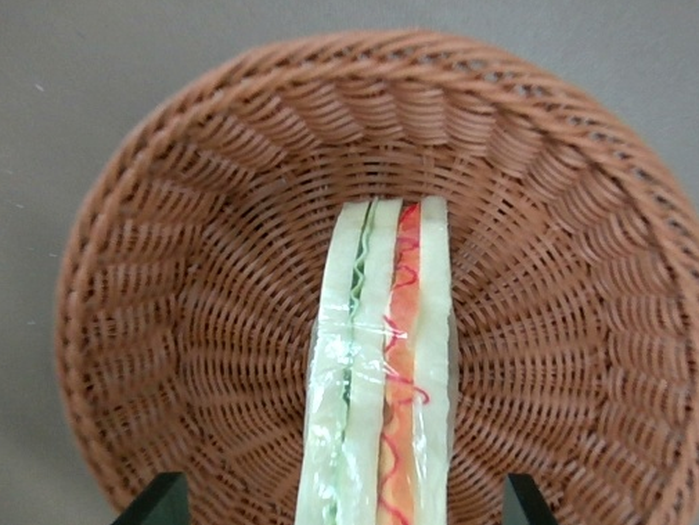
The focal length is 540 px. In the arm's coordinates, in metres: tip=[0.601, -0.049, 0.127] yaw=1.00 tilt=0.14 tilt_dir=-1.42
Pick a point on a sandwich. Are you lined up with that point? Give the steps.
Sandwich: pixel (374, 412)
Spot straight below the gripper: (356, 459)
Error right in the image ~ 0.005 m
Error up in the image ~ 0.011 m
Image right, in the arm's axes = (cos(yaw), sin(yaw)) = (cos(1.00), sin(1.00)) = (0.540, 0.841)
Image up, in the arm's axes = (-sin(yaw), cos(yaw)) = (-0.841, 0.540)
Move = error right * image right + error up * image up = 0.005 * (0.540, 0.841) + 0.011 * (-0.841, 0.540) = (-0.007, 0.010) m
Goal = tip + move = (0.601, -0.049) + (-0.007, 0.010) = (0.594, -0.039) m
Length of the move = sqrt((-0.007)**2 + 0.010**2) = 0.012 m
Lined up (within 0.02 m)? 0.012 < 0.02, so yes
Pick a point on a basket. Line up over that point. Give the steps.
Basket: pixel (193, 317)
Spot straight below the gripper: (356, 459)
Error right in the image ~ -0.102 m
Error up in the image ~ 0.018 m
Image right, in the arm's axes = (cos(yaw), sin(yaw)) = (cos(1.00), sin(1.00)) = (0.540, 0.841)
Image up, in the arm's axes = (-sin(yaw), cos(yaw)) = (-0.841, 0.540)
Move = error right * image right + error up * image up = -0.102 * (0.540, 0.841) + 0.018 * (-0.841, 0.540) = (-0.070, -0.076) m
Goal = tip + move = (0.601, -0.049) + (-0.070, -0.076) = (0.531, -0.125) m
Length of the move = sqrt((-0.070)**2 + (-0.076)**2) = 0.103 m
Lined up already (within 0.02 m)? 0.103 >= 0.02, so no
